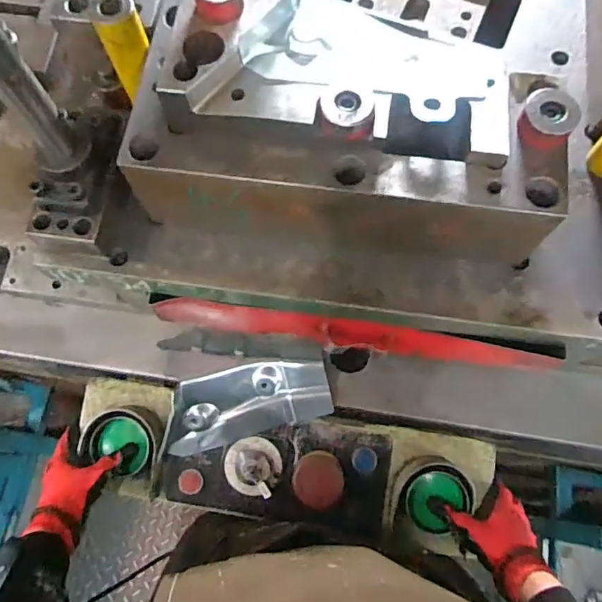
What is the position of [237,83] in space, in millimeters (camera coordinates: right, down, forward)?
(-53, -181, 430)

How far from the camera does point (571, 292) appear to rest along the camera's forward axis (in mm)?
508

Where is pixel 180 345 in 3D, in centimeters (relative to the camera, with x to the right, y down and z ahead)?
(-14.7, 5.4, 62.8)

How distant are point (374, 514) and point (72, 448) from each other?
14.07 inches

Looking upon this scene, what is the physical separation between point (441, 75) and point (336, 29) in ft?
0.353

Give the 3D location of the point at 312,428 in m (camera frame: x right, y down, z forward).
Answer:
(0.014, 0.154, 0.621)

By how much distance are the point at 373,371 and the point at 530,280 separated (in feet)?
0.661

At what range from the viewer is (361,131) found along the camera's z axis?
42.4 cm

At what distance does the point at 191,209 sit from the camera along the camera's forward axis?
0.514 m

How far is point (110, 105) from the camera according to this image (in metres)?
0.540

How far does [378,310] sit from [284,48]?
0.252m

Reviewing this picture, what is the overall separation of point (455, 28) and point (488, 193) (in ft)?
1.207

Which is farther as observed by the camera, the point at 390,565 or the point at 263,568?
the point at 390,565

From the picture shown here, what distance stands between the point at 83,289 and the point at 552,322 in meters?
0.532

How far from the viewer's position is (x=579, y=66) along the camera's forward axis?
0.589 meters

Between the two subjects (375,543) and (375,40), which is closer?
(375,40)

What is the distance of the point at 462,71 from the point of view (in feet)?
1.503

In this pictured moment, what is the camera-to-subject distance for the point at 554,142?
0.431 metres

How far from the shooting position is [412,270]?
1.616 ft

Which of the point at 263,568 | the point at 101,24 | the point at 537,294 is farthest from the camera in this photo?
the point at 537,294

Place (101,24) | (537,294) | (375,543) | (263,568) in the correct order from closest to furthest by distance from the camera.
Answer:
(263,568), (101,24), (537,294), (375,543)

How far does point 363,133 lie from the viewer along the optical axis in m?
0.425

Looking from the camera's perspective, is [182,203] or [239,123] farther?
[182,203]
